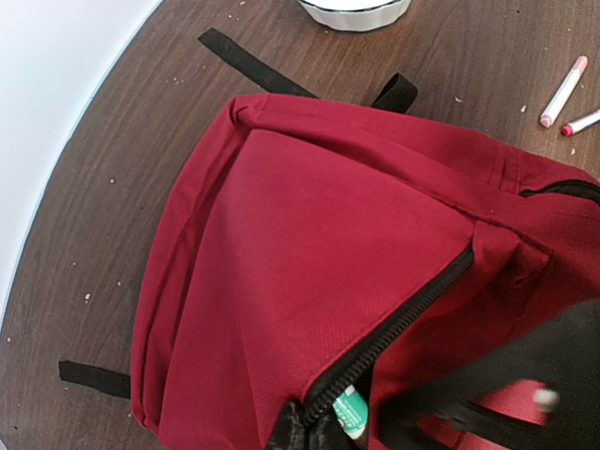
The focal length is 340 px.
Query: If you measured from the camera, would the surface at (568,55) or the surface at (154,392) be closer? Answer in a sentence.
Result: Comparing the surface at (568,55) and the surface at (154,392), the smaller distance from the camera belongs to the surface at (154,392).
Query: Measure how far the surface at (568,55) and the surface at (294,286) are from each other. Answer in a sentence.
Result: distance from the surface at (568,55) to the surface at (294,286) is roughly 398 mm
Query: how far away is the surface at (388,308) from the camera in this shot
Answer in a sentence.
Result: The range from the camera to the surface at (388,308) is 107 mm.
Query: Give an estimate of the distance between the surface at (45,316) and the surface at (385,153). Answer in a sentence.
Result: The 3D distance between the surface at (45,316) and the surface at (385,153) comes to 441 mm.
